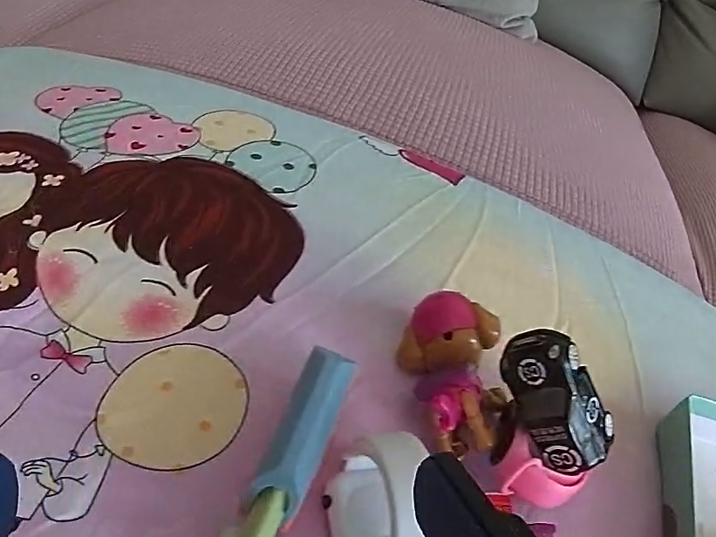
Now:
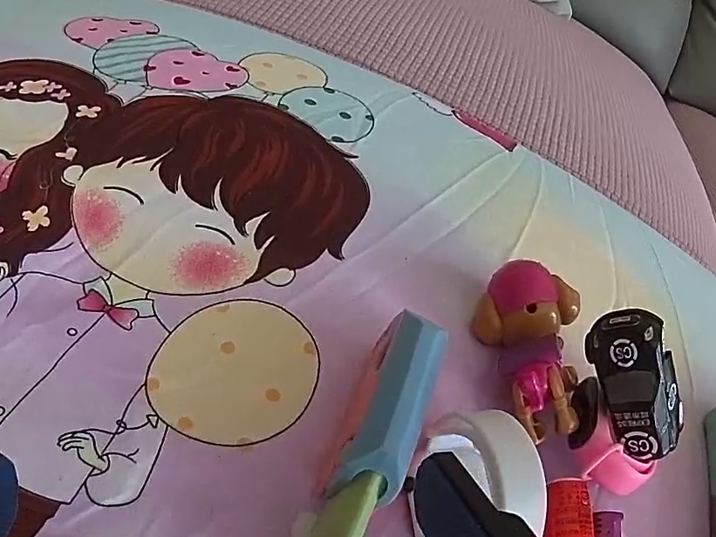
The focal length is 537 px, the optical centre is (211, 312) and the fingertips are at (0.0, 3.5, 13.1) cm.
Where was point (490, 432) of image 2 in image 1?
[387, 453]
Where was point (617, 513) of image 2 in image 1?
[548, 524]
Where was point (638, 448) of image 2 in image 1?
[562, 461]
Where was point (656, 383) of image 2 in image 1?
[569, 398]
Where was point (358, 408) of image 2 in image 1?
[271, 434]
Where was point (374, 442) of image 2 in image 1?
[274, 463]
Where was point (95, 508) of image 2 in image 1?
[50, 523]
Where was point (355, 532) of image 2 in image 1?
out of view
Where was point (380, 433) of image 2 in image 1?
[280, 455]
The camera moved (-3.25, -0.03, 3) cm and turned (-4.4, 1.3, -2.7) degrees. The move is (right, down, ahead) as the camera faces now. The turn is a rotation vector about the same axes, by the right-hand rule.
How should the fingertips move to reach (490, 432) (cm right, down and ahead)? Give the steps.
Match in image 1: (387, 453)
Lens distortion: too large to triangulate
Depth ~ 14.8 cm
Right of the camera ~ 8.7 cm
Down from the camera ~ 3.7 cm
Offset = (right, down, depth) - fingertips = (8.7, 3.7, 14.8) - (0.0, 3.5, 13.1) = (8.7, 0.2, 1.7) cm
Between the fingers? no
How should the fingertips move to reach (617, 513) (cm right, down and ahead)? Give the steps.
Match in image 1: (548, 524)
Lens distortion: too large to triangulate
Depth ~ 16.3 cm
Right of the camera ~ 16.8 cm
Down from the camera ~ 8.3 cm
Offset = (right, down, depth) - fingertips = (16.8, 8.3, 16.3) - (0.0, 3.5, 13.1) = (16.8, 4.8, 3.2) cm
Between the fingers? no
